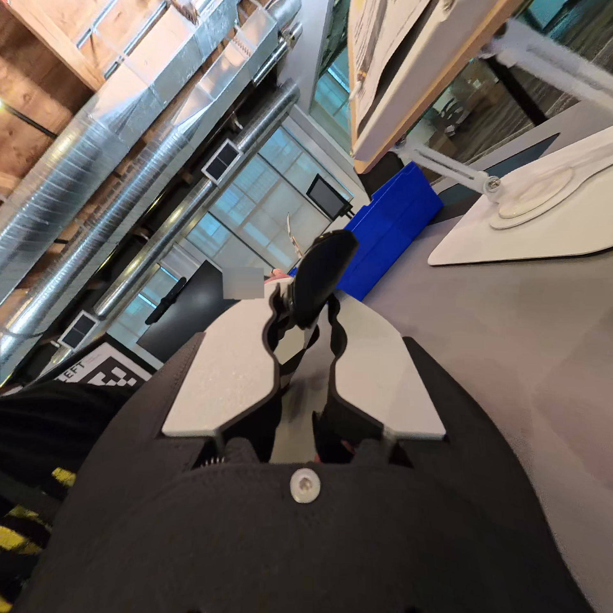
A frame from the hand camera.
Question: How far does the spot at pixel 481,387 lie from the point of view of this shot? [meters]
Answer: 0.171

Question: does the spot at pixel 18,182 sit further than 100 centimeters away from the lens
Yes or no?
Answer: Yes.

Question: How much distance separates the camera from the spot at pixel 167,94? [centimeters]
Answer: 248.5

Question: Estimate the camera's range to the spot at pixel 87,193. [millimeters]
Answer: 2523

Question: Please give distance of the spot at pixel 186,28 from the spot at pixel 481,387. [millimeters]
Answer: 3464

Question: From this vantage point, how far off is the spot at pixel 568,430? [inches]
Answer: 4.8

